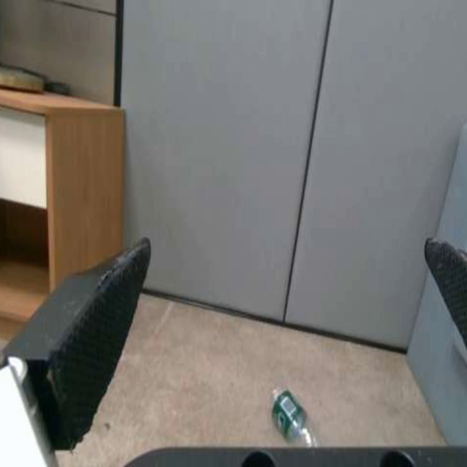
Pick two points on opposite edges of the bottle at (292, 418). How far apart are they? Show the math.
Physical size ≈ 7.1 cm
Edges: (275, 425), (306, 413)
Apparent size = √((306 − 275)² + (425 − 413)²) = 33 px
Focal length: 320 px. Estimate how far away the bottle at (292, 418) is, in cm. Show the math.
Distance = focal length × physical size ÷ apparent size = 320 × 7.1 ÷ 33 = 68.8 cm
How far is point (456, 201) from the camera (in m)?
0.869
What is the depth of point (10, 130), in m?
0.641
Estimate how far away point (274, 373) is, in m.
0.861
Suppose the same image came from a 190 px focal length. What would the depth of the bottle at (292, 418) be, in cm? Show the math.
Distance = focal length × physical size ÷ apparent size = 190 × 7.1 ÷ 33 = 40.9 cm
